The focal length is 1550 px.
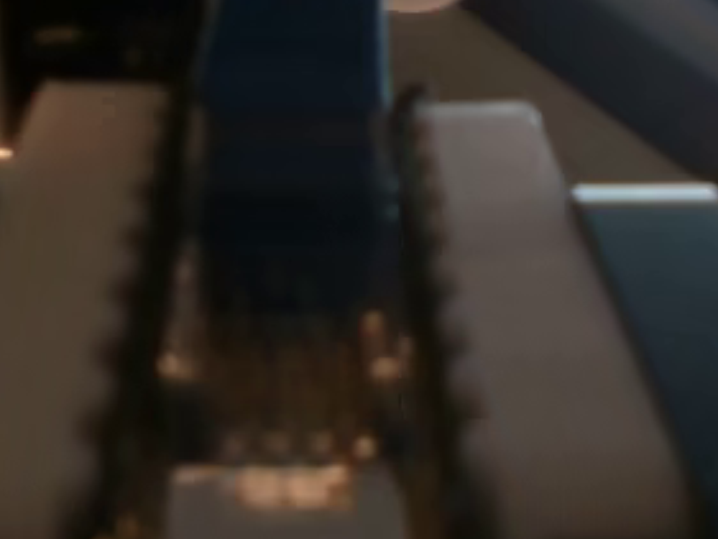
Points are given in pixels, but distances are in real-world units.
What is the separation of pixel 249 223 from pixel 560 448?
0.036 meters

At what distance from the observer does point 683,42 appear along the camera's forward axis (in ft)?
10.005

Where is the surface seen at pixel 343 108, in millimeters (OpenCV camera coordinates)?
(-1, -12, 120)

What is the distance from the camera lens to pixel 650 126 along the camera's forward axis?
3181 millimetres

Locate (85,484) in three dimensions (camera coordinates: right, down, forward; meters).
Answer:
(-0.014, 0.011, 0.079)

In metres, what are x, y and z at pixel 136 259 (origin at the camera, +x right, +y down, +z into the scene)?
(-0.014, -0.001, 0.098)

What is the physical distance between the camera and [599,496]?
79 mm

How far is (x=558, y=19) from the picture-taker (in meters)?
3.101

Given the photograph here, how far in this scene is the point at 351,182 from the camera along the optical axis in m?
0.115

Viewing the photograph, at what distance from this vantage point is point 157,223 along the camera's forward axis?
10.4 cm

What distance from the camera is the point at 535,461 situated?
8.2 cm

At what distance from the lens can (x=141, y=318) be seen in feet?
0.311

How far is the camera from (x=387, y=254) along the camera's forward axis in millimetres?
108
